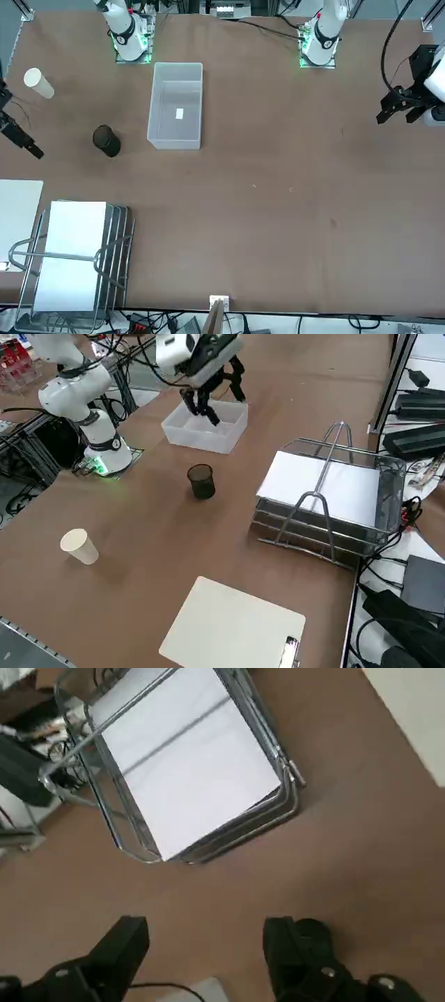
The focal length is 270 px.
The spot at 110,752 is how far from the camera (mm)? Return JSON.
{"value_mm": 449}

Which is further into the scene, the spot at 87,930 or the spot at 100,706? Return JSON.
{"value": "spot at 87,930"}

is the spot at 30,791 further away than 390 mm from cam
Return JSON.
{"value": true}

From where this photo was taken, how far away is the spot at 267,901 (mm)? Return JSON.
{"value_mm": 528}

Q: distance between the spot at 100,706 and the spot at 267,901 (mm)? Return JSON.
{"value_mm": 464}

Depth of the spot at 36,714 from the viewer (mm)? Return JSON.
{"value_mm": 673}

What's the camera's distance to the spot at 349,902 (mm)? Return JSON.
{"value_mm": 478}

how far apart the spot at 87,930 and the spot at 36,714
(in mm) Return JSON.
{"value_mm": 564}

